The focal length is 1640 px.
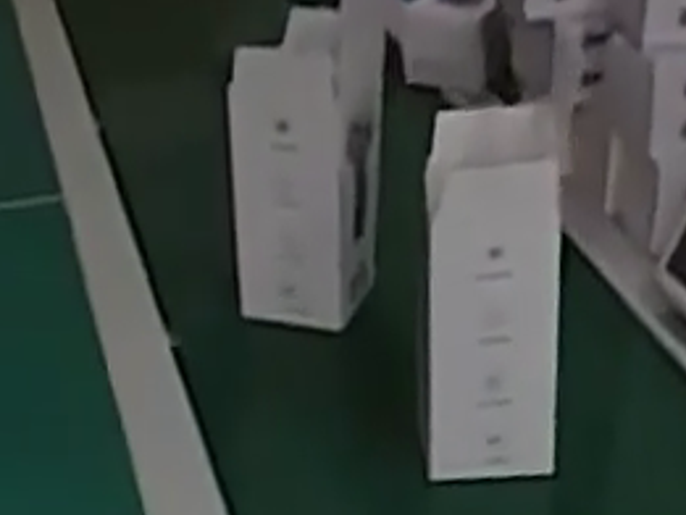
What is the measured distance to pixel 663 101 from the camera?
1202mm

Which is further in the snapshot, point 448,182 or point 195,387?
point 195,387

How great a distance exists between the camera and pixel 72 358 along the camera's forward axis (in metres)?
1.034

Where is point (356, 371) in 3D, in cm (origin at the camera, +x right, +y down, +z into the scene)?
(0.9, 7.9, 112.8)

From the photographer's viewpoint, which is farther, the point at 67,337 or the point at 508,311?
the point at 67,337

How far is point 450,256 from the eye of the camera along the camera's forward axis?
0.895 metres

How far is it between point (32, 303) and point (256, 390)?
0.178 metres

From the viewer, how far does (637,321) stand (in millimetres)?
1100

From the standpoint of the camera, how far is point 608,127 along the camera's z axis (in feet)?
4.225

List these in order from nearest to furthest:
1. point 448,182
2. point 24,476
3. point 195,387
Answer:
point 448,182 < point 24,476 < point 195,387

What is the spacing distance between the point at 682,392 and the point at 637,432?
44mm

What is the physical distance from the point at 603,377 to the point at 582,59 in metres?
0.277

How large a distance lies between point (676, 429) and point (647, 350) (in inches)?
2.24

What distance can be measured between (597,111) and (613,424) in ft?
0.916

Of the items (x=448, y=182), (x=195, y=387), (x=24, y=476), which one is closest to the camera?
(x=448, y=182)

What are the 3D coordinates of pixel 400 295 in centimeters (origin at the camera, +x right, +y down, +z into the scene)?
(3.9, 2.6, 111.7)

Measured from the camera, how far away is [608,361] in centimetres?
111.8

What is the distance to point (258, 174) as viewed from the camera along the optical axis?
1.061 metres

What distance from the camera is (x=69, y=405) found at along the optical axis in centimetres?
103.4

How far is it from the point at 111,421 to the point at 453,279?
0.876ft

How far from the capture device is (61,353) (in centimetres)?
103.3

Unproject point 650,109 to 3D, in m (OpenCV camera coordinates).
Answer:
(0.226, -0.109, 1.214)
